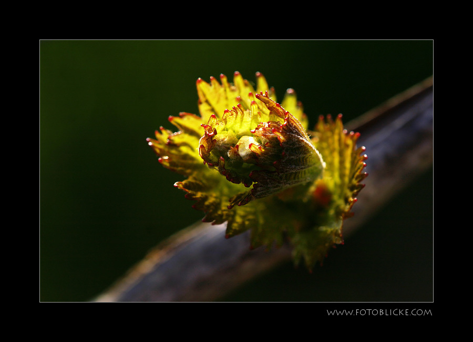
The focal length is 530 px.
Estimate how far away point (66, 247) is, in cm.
13.2
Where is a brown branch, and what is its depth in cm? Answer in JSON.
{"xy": [234, 257], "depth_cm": 8.8}
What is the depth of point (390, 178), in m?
0.08
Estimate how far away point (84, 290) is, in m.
0.13
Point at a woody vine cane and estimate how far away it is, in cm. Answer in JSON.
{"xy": [376, 163], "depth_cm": 8.1}
